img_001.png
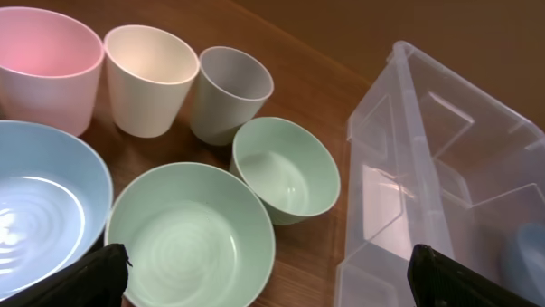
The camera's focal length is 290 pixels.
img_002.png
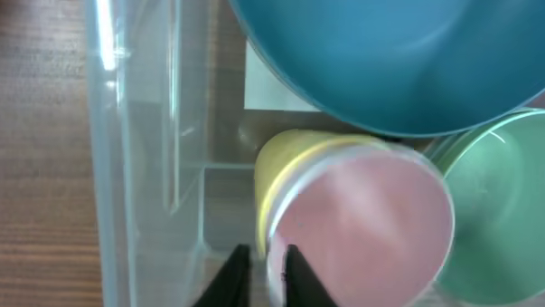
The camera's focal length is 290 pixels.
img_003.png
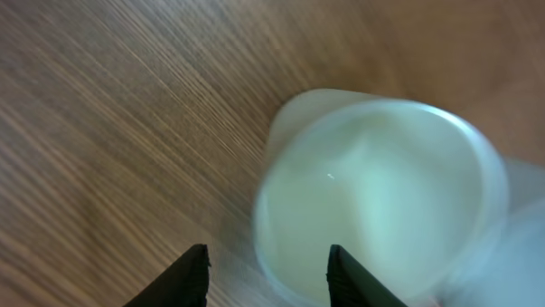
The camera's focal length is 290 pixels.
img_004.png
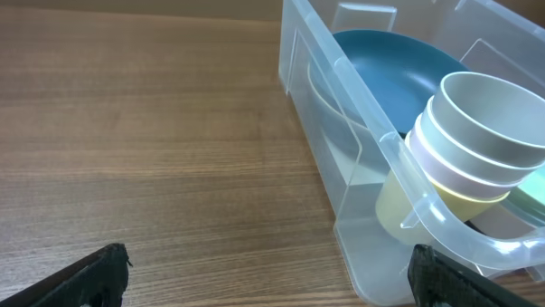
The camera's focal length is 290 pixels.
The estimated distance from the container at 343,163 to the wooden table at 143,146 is 8 in.
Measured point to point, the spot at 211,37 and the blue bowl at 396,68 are 12 in apart.
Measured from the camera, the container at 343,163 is 10 in away.
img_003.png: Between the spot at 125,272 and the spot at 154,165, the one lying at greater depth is the spot at 125,272.
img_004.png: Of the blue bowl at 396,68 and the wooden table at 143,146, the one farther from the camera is the blue bowl.
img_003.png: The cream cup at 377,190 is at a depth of 7 in.
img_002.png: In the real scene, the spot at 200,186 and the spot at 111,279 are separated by 4 in, point to point.
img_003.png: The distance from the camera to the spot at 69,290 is 8 in.
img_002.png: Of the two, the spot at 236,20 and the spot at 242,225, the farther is the spot at 242,225.
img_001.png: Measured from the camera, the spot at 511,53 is 21 in away.
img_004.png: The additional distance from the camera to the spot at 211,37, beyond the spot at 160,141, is 7 in.
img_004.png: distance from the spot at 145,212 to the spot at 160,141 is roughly 4 in
